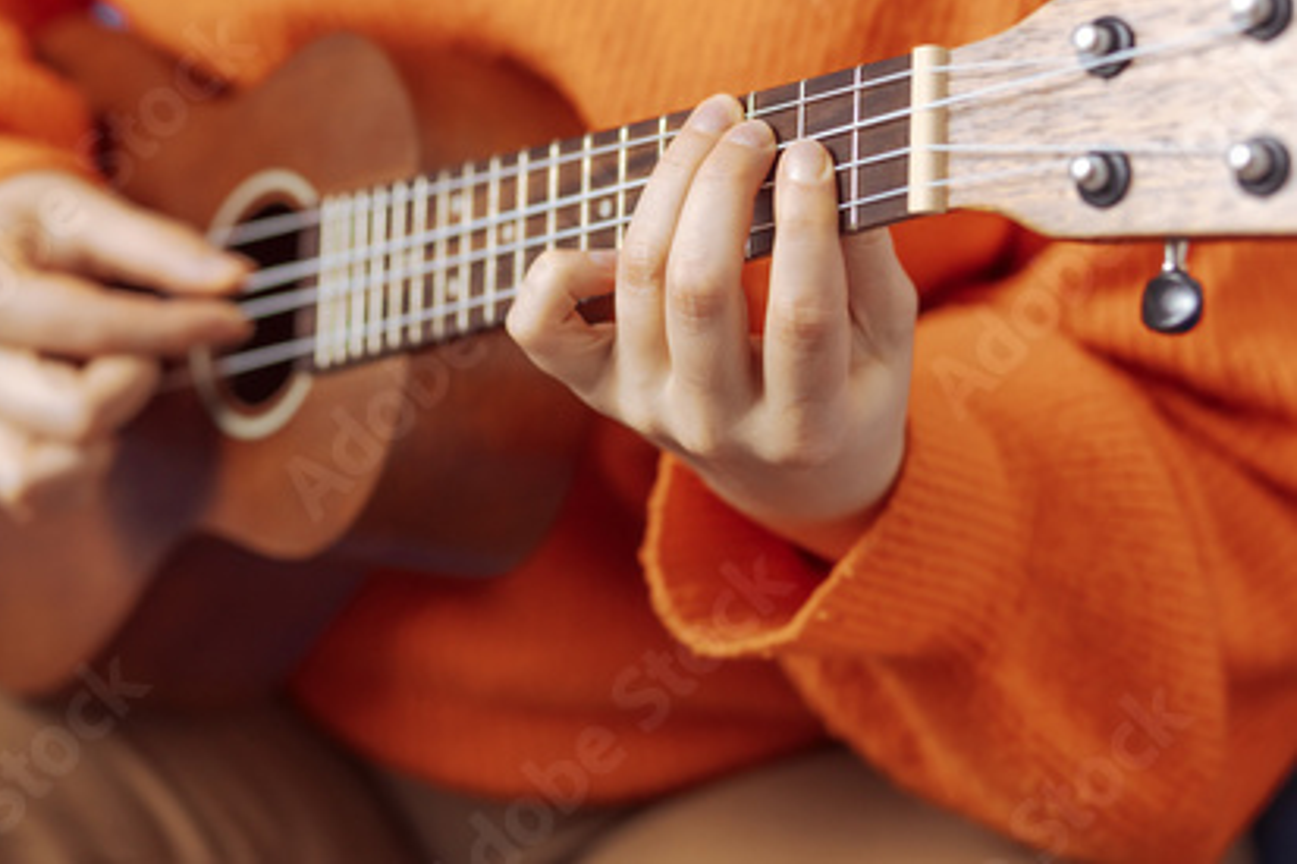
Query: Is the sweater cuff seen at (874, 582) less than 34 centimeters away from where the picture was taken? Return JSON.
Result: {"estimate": false}
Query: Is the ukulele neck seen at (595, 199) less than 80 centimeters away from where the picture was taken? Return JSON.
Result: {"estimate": true}
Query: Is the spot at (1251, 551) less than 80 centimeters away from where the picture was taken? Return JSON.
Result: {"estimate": true}
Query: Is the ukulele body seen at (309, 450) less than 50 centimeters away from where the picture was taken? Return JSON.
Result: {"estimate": false}
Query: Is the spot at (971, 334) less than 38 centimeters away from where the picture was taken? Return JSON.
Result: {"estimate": false}
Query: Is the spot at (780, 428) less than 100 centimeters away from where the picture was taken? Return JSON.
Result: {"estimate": true}
